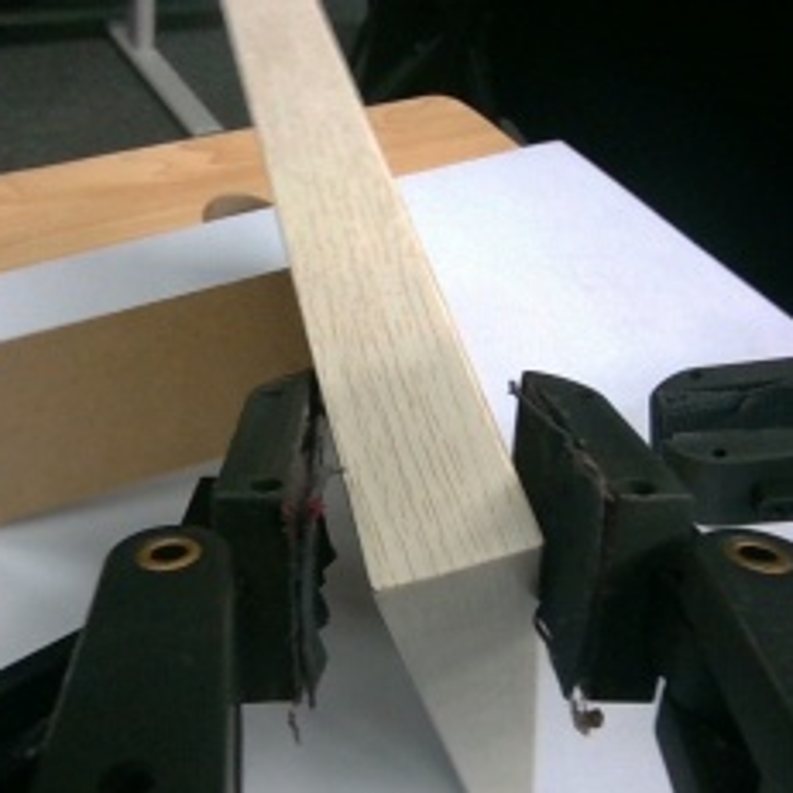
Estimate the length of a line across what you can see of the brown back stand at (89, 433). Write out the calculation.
Actual span ≈ 6.2 cm
Edges: (62, 329), (105, 492)
Span in pixels = sqrt((105 - 62)^2 + (492 - 329)^2) = 169 px
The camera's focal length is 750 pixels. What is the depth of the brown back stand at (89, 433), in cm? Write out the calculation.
Depth = focal length * actual span / span in pixels = 750 * 6.2 / 169 = 27.5 cm
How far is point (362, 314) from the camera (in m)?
0.119
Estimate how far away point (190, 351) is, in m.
0.271
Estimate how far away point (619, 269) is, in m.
0.457
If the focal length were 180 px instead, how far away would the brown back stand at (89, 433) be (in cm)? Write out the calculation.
Depth = focal length * actual span / span in pixels = 180 * 6.2 / 169 = 6.6 cm
